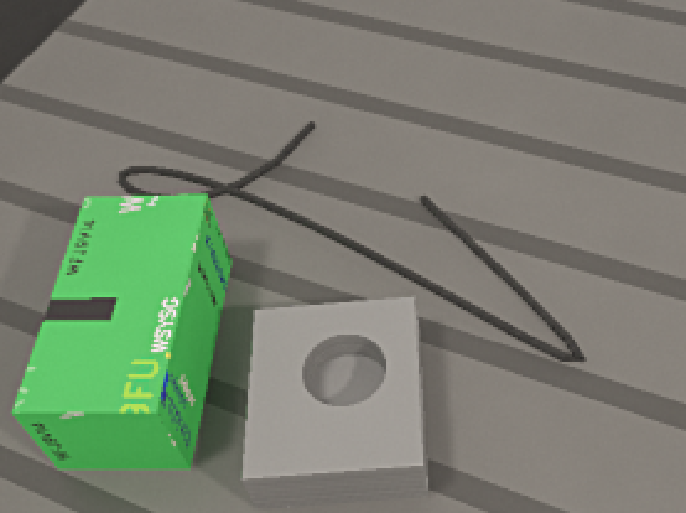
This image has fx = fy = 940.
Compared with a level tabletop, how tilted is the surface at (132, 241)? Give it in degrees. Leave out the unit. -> 0
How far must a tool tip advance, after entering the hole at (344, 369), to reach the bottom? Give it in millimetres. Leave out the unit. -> 12
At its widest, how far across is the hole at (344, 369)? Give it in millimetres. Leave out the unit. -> 27
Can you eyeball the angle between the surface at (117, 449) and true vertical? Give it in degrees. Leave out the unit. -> 0
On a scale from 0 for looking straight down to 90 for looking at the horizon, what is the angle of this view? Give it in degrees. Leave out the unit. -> 40
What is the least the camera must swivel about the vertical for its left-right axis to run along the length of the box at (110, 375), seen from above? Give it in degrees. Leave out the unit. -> 85
